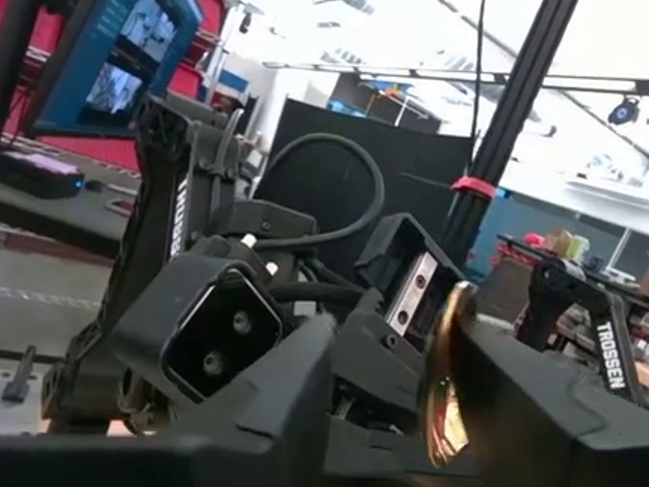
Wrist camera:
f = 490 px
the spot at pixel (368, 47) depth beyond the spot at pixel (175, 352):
4.76 meters
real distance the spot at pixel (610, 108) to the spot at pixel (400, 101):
2.01 meters
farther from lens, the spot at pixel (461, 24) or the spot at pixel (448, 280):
the spot at pixel (461, 24)
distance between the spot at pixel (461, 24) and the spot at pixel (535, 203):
1.87 meters
